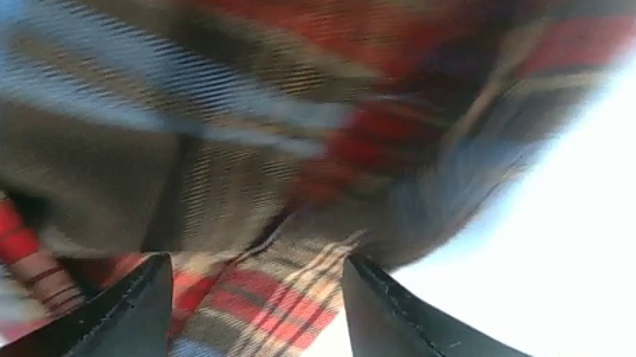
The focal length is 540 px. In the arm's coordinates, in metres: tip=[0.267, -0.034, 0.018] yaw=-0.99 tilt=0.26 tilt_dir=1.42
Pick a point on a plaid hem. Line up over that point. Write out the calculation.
Plaid hem: at (256, 314)
Where the gripper would land: (256, 237)
Offset right in the picture ≈ 0.001 m
Offset up in the picture ≈ -0.026 m
Picture right, in the arm's axes = (cos(yaw), sin(yaw)) = (cos(-0.99), sin(-0.99)) = (0.549, -0.836)
Picture up, in the arm's axes = (-sin(yaw), cos(yaw)) = (0.836, 0.549)
Move = offset right × picture right + offset up × picture up = 0.001 × (0.549, -0.836) + (-0.026) × (0.836, 0.549) = (-0.021, -0.015) m
Target = tip + move = (0.267, -0.034) + (-0.021, -0.015) = (0.246, -0.049) m
Length of the move = √((-0.021)² + (-0.015)²) = 0.026 m
Lined up to begin with (within 0.02 m)? 0.026 ≥ 0.02, so no
